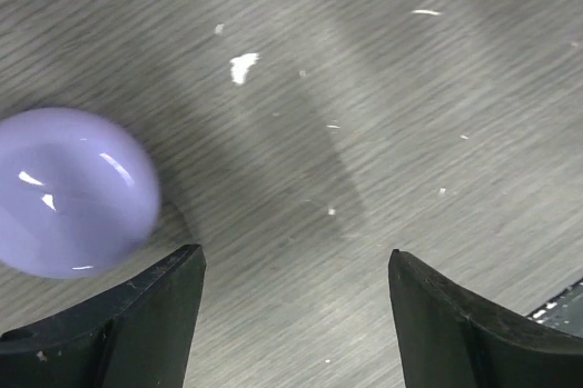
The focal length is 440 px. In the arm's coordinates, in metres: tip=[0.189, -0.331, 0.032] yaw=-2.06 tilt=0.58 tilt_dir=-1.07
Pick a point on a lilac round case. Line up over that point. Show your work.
Lilac round case: at (59, 187)
Going straight down, the gripper lands at: (280, 235)
Offset right in the image ≈ -0.066 m
Offset up in the image ≈ 0.034 m
Image right, in the arm's axes = (cos(yaw), sin(yaw)) = (cos(-2.06), sin(-2.06)) = (-0.470, -0.883)
Image up, in the arm's axes = (-sin(yaw), cos(yaw)) = (0.883, -0.470)
Move = offset right × image right + offset up × image up = -0.066 × (-0.470, -0.883) + 0.034 × (0.883, -0.470) = (0.061, 0.042) m
Goal = tip + move = (0.189, -0.331) + (0.061, 0.042) = (0.250, -0.289) m
Distance to move = √(0.061² + 0.042²) = 0.074 m
Lined up before the move (within 0.02 m)? 0.074 ≥ 0.02, so no
